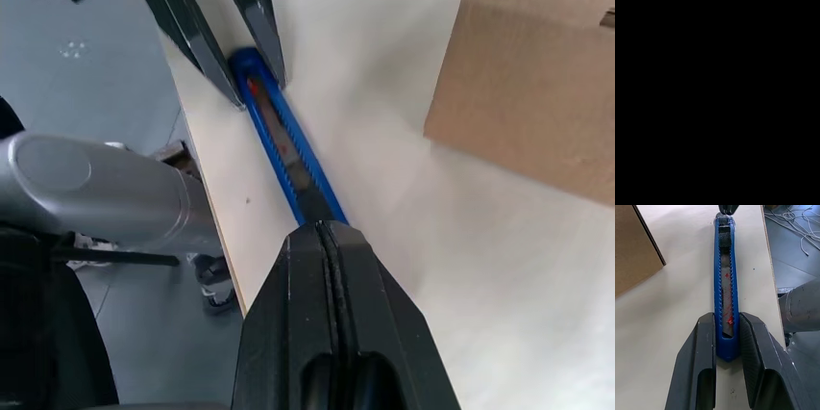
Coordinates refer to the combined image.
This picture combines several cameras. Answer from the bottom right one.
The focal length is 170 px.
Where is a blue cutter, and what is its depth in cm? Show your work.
Position in the image: (725, 286)
Endpoints: (714, 284), (736, 282)
Span in pixels = √((736 − 714)² + (284 − 282)²) = 22 px
True span ≈ 1.4 cm
Depth = focal length × true span ÷ span in pixels = 170 × 1.4 ÷ 22 = 10.8 cm
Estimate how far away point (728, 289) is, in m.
0.107
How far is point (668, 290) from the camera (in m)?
0.117
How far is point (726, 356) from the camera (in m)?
0.087
